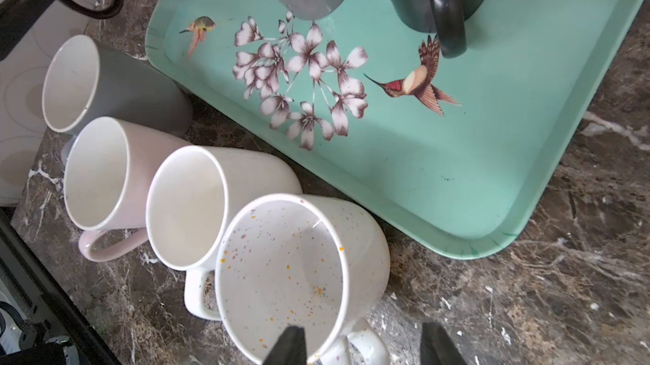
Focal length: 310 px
[request] How much space is there between your fingertips and the speckled mug seen at (290,273)? (in cm)
[reply] ~17.0 cm
[request] If I wanted my jaws lined up with the tray seen at (474,175), how far would I slide sideways? (in cm)
[reply] right 8.2 cm
[request] How far does the TCP still need to travel forward to reach the level of the tray seen at (474,175)? (in cm)
[reply] ~13.7 cm
